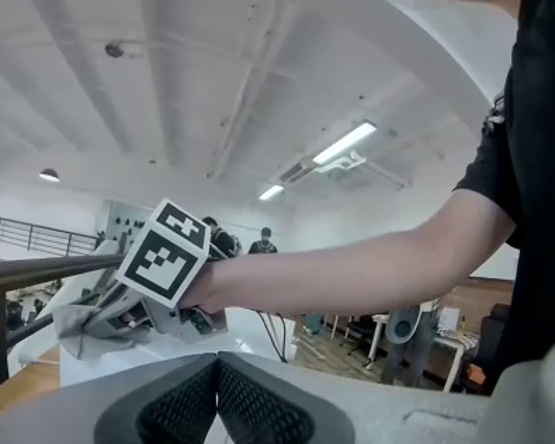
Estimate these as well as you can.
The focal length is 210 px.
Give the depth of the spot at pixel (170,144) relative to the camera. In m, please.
I'd estimate 4.35 m.
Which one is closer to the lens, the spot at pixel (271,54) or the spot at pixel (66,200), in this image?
The spot at pixel (271,54) is closest.
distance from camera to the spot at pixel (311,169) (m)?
I'd say 3.74 m.
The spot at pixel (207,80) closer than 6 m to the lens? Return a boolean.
True
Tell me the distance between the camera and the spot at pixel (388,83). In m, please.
Somewhere near 2.47 m.
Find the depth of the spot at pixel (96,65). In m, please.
The spot at pixel (96,65) sits about 2.13 m away.
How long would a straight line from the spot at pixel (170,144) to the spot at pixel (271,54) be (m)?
Close to 3.23 m.
